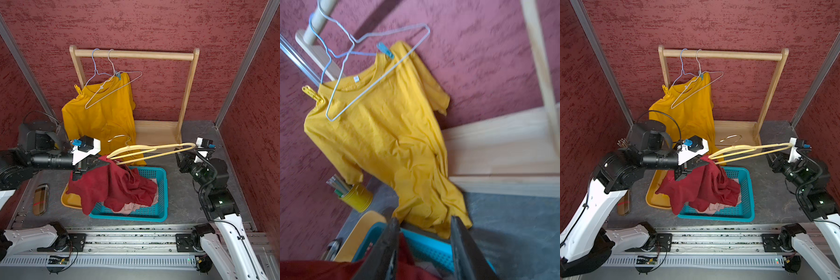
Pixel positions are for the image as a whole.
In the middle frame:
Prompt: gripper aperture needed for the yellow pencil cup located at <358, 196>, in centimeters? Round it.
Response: 11cm.

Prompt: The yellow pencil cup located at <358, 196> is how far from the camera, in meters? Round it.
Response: 0.68m.

